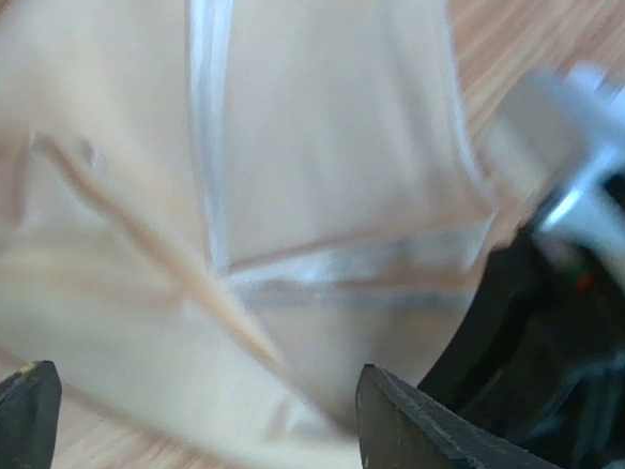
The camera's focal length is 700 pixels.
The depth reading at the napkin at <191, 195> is 0.24 meters.
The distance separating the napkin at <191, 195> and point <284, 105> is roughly 0.06 meters.
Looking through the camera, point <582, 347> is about 0.21 meters away.
